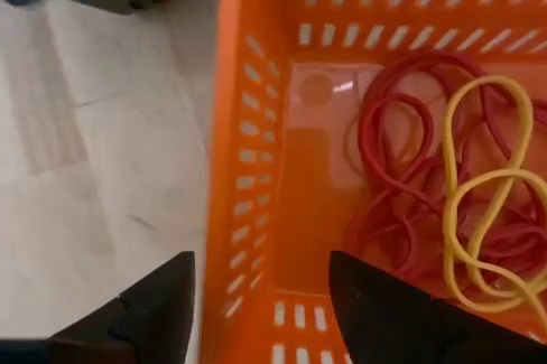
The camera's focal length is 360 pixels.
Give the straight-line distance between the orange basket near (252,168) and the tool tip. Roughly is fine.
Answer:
0.03 m from the fingertips.
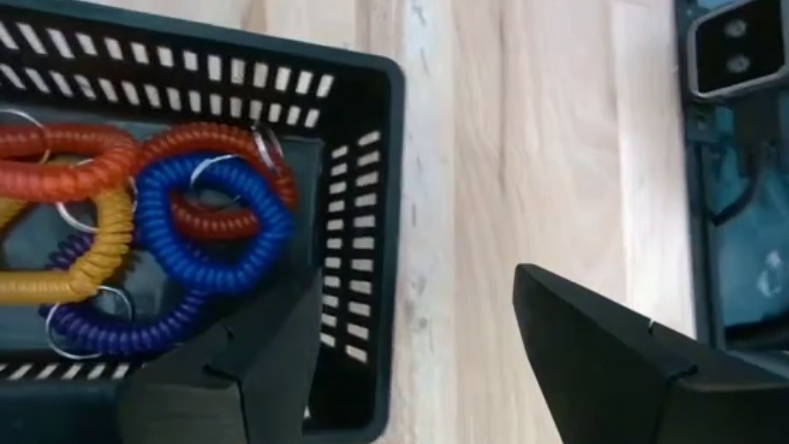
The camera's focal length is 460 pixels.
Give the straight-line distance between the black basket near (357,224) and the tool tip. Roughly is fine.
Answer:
0.05 m from the fingertips.
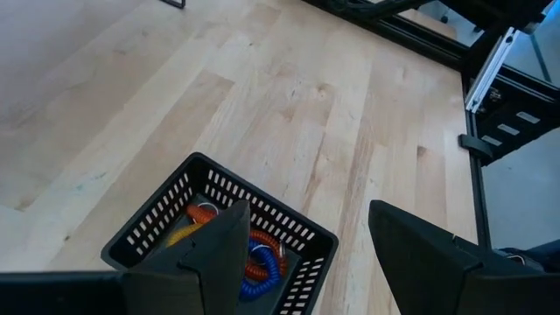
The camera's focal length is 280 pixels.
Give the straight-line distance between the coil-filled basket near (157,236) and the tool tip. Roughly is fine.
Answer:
0.20 m from the fingertips.
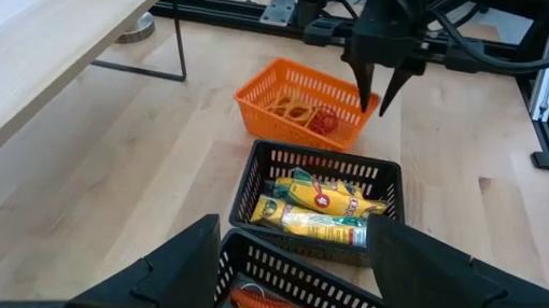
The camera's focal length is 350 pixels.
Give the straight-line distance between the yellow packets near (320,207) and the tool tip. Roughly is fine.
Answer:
0.24 m from the fingertips.
